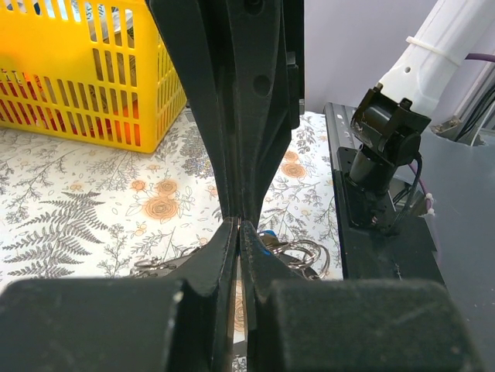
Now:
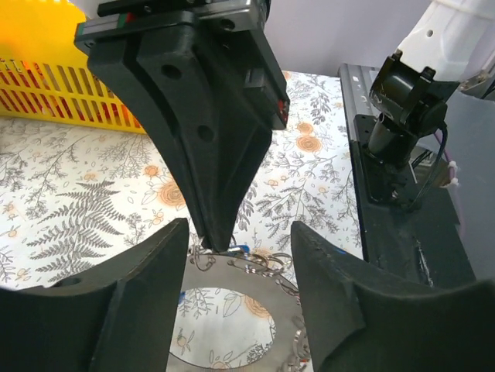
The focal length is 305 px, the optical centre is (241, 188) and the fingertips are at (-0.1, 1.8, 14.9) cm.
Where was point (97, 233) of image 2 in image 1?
[77, 241]
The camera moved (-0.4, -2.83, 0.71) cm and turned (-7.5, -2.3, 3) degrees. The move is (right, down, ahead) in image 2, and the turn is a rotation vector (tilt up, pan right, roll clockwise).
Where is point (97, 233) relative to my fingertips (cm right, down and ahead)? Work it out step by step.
In image 1: (77, 241)
Lens distortion: small
Corrected for the turn = (77, 241) rotated by (7.5, 2.3, -3) degrees = (97, 208)
Parallax in y = 208 − 233 = -25 px
Pixels from centre = 208 − 188 = 20 px
Depth = (focal length × move down − pixels from centre × move ahead) ÷ parallax = (305 × (-2.83) − 20 × 0.71) ÷ (-25) = (-863.15 − 14.2) ÷ (-25) = -877.35 ÷ (-25) = 35.1 cm
Right of the camera = (x − centre x) × depth ÷ focal length = (97 − 241) × 35.1 ÷ 305 = -16.6 cm
Down from the camera = (y − centre y) × depth ÷ focal length = (233 − 188) × 35.1 ÷ 305 = 5.2 cm
Offset = (right, down, depth) − fingertips = (-16.6, 5.2, 35.1) − (-0.1, 1.8, 14.9) = (-16.5, 3.4, 20.2) cm
Is that point where the fingertips would close? no
